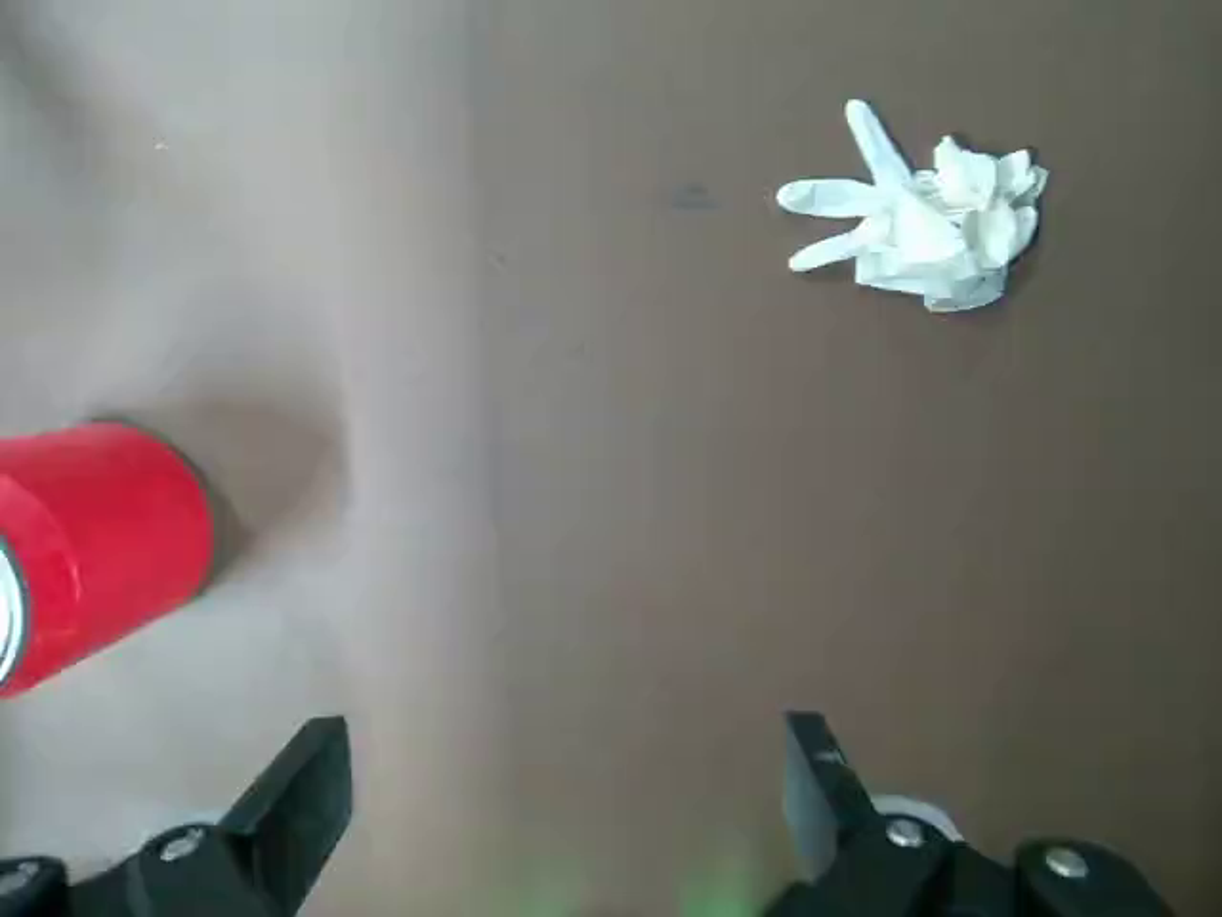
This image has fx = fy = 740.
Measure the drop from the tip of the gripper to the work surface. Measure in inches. 19.3
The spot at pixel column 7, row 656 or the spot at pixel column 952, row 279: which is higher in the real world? spot at pixel column 7, row 656
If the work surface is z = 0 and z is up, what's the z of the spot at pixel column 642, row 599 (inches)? 0.0
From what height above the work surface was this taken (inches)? 25.0
